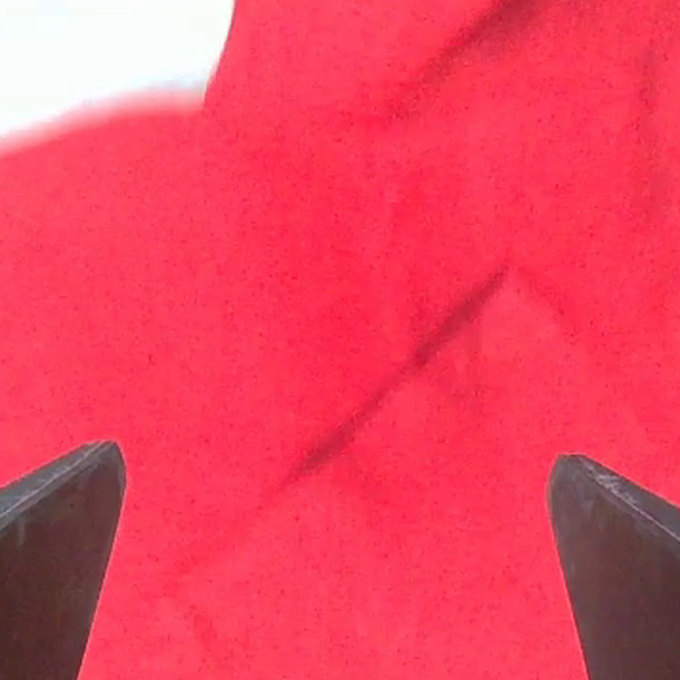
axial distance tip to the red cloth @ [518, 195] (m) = 0.12
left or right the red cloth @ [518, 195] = right
